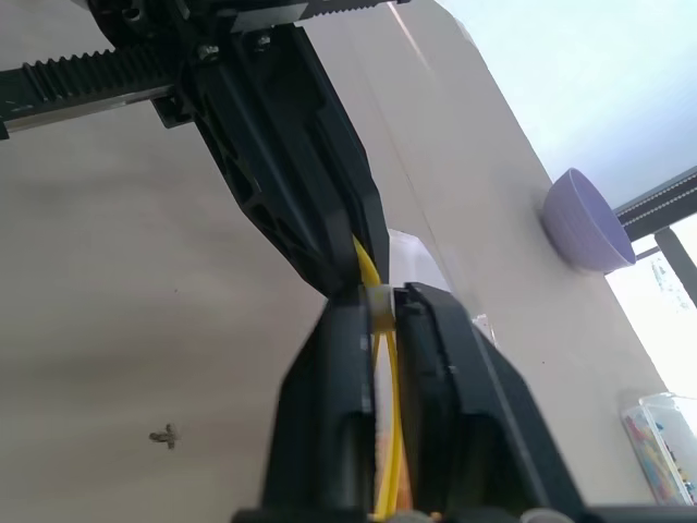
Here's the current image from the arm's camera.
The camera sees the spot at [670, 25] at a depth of 69 centimeters.
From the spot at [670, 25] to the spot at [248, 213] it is 89 centimeters.
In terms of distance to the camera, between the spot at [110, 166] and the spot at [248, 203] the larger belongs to the spot at [110, 166].
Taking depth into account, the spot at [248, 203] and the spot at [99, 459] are 9 centimeters apart.
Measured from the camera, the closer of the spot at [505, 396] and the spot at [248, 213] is the spot at [505, 396].
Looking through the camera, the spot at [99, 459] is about 12 centimeters away.
